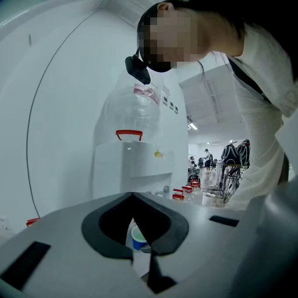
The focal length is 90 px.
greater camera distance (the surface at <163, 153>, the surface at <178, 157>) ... surface at <178, 157>
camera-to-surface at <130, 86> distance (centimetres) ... 35
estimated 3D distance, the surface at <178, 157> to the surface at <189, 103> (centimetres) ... 395
